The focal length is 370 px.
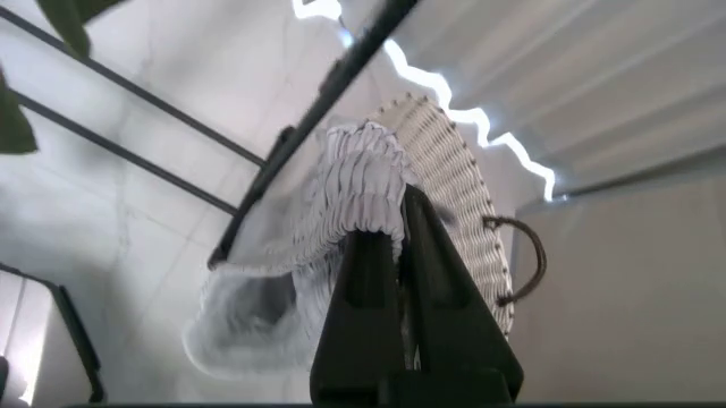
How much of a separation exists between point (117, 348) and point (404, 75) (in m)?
1.072

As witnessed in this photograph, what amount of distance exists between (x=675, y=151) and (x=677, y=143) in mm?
27

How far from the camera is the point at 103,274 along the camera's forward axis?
70.2cm

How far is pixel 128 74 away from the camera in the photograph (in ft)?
2.699

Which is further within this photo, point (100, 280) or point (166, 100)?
point (166, 100)

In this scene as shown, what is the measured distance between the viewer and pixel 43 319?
45.9 cm

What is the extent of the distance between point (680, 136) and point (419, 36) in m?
0.822

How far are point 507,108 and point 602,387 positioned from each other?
0.846 m

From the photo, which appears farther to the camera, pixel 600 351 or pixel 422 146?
pixel 600 351

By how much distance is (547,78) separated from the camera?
1080 millimetres

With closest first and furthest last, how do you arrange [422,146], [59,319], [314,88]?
[59,319] → [422,146] → [314,88]

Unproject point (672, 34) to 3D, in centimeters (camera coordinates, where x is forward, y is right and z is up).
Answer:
(85.8, 73.8, 39.7)

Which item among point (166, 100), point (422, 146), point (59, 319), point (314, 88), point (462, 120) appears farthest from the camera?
point (462, 120)

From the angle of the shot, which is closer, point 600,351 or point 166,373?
point 166,373

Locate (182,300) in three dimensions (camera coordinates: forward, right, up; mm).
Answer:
(751, -365, -202)

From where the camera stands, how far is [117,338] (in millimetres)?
685

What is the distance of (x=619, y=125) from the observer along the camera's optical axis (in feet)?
3.689

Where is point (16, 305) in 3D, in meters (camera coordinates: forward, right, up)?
(0.453, -0.428, -0.129)

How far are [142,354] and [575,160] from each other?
1.425m

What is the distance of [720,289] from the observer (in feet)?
2.655

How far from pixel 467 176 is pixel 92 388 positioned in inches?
24.72

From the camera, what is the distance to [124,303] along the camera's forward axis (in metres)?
0.705

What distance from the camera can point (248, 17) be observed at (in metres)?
1.009
